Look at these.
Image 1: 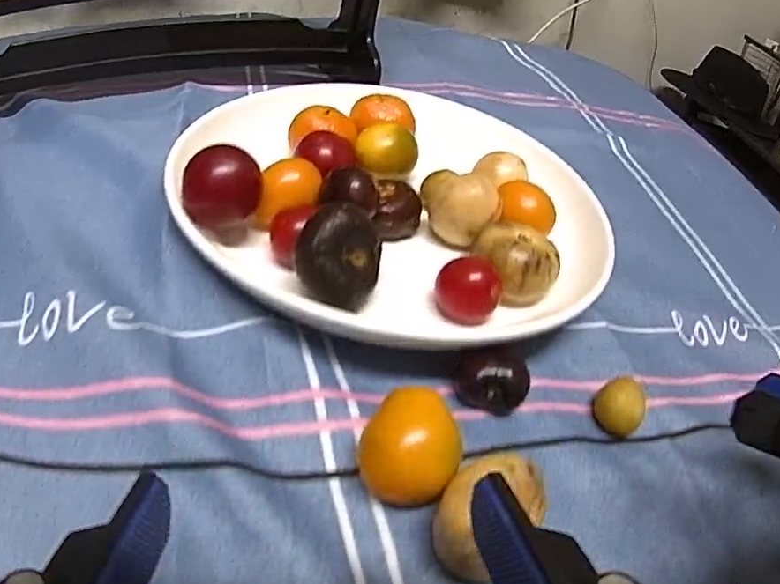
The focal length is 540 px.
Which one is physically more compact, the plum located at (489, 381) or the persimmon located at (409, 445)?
The plum.

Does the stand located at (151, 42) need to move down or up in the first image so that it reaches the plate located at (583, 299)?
Down.

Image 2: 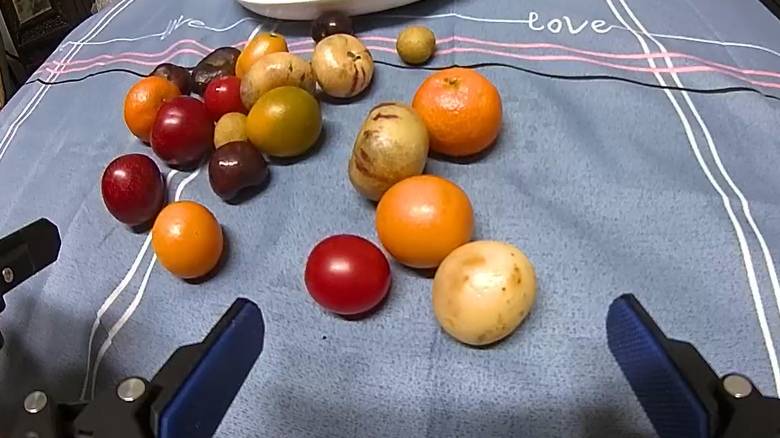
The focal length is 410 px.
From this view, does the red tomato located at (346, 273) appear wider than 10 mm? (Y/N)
Y.

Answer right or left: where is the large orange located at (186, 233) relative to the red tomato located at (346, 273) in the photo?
Left.

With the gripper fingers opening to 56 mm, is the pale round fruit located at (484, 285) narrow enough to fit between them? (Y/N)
Y.

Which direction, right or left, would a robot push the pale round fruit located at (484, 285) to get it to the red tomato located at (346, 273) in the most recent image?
Left.

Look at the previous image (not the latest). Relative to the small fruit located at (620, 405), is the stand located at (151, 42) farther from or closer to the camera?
Farther.

